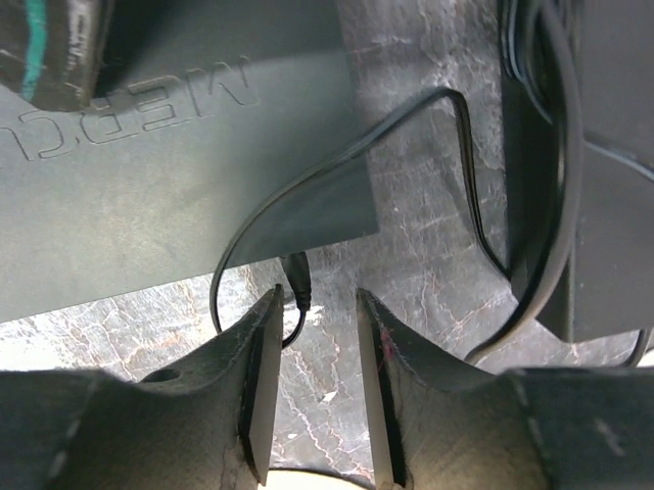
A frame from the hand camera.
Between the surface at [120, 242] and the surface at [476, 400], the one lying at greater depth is the surface at [120, 242].
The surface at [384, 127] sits 13.2 centimeters from the camera.
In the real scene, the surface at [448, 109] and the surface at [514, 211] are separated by 4.3 centimeters, point to point.
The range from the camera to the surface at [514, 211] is 14.0 centimeters.
